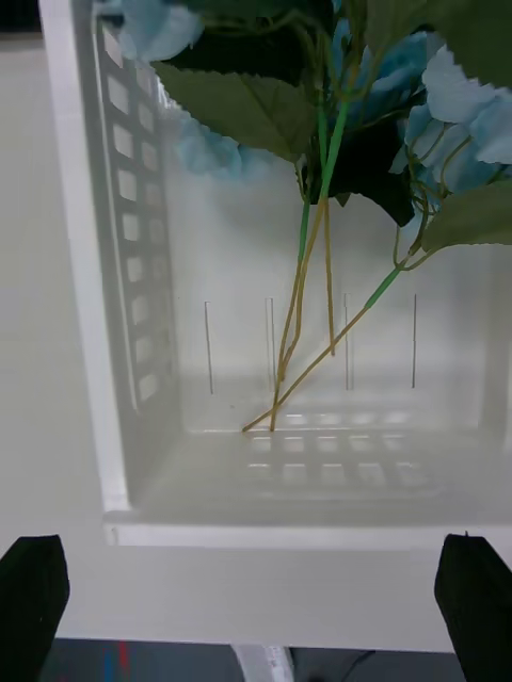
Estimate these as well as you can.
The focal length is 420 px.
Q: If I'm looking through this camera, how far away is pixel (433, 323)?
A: 30.9 cm
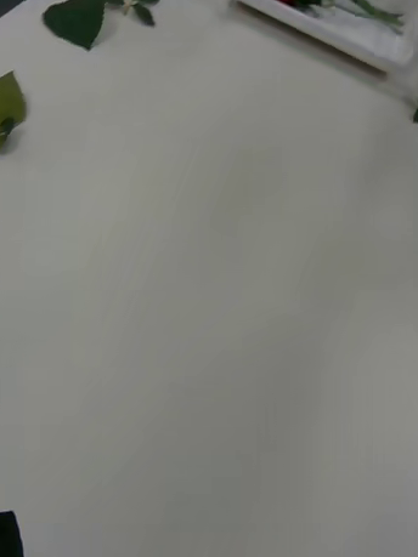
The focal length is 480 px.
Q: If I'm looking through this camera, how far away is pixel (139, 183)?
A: 54.7 cm
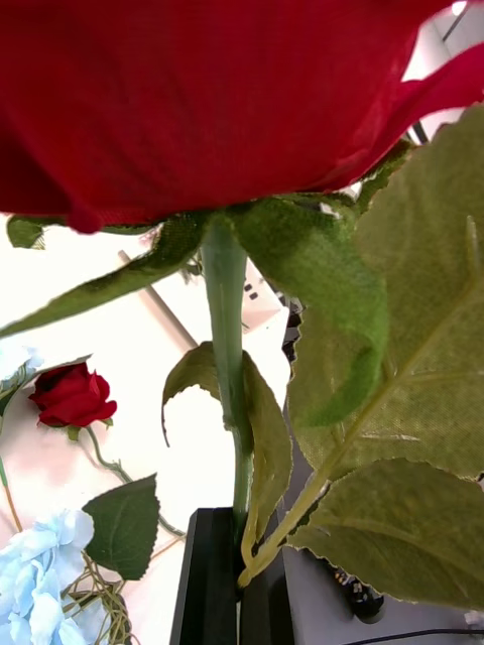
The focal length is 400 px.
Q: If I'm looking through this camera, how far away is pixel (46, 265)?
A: 55.2 cm
